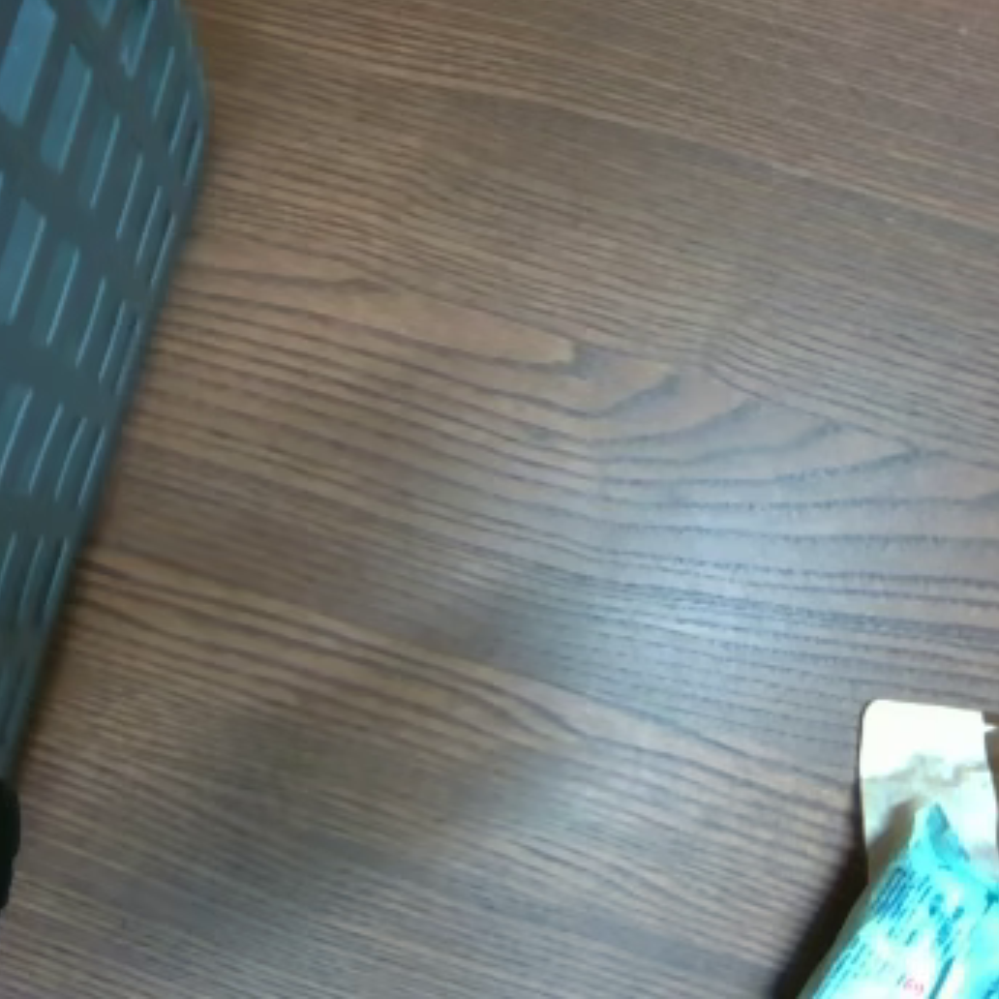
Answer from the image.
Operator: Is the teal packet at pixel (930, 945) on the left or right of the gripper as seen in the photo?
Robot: right
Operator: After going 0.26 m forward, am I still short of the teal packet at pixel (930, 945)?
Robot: no
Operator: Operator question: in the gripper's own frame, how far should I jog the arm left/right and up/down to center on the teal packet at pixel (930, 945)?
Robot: right: 0.138 m; down: 0.191 m
